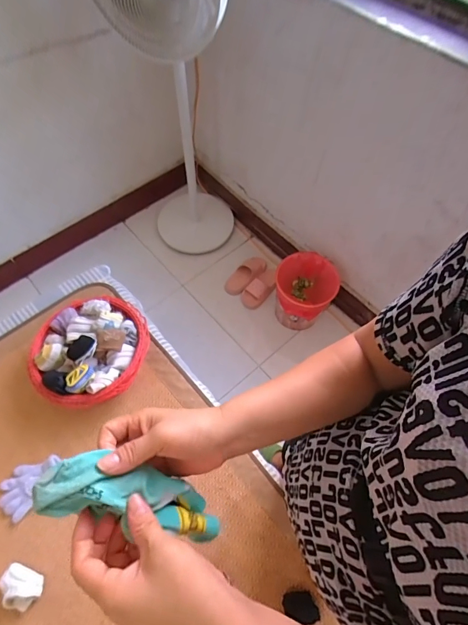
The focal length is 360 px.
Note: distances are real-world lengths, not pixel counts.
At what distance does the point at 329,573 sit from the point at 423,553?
0.186m

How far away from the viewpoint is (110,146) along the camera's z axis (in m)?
1.528

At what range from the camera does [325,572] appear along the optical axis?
0.383 metres

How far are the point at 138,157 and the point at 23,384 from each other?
111.4cm

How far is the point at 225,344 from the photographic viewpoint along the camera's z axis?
1472mm

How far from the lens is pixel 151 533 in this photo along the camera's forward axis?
292 millimetres

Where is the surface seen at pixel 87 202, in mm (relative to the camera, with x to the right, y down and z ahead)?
(-669, -502, 1635)

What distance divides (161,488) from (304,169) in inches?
62.21

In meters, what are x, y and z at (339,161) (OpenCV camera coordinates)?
(0.441, -0.635, 1.505)

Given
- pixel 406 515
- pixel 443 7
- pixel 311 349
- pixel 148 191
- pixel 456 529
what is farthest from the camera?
pixel 148 191

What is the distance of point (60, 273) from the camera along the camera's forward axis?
159.4 centimetres

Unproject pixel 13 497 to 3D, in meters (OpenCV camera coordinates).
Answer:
(-0.480, 0.401, 0.779)

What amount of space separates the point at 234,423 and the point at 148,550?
12.3 cm

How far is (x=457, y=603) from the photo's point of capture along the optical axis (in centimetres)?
20.8

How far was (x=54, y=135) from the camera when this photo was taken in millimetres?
1354

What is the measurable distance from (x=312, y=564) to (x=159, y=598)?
0.737 feet

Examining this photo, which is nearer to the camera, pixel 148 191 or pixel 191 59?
pixel 191 59

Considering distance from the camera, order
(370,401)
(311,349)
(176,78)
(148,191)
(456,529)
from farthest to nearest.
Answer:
(148,191) > (311,349) > (176,78) > (370,401) > (456,529)

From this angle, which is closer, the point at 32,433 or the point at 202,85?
the point at 32,433

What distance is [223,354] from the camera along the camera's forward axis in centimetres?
145.3

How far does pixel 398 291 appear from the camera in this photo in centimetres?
127.9

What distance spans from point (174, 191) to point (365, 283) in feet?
3.369
